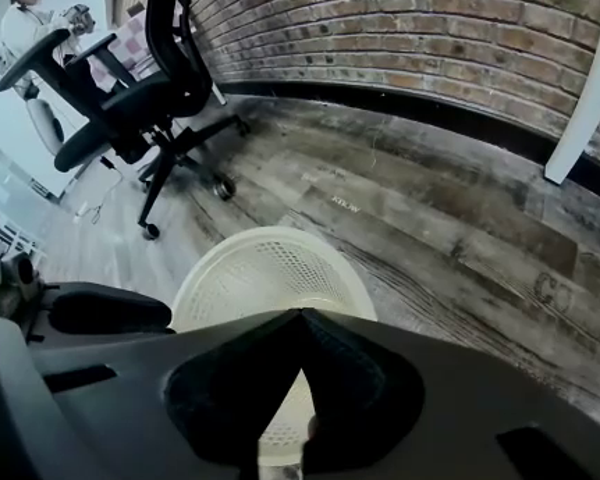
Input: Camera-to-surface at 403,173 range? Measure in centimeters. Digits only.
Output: 52.0
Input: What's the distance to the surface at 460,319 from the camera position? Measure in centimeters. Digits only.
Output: 34.9
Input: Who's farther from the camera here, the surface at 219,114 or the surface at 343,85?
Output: surface at 219,114
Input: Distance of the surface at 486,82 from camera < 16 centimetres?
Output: no
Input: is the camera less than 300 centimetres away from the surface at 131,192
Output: yes
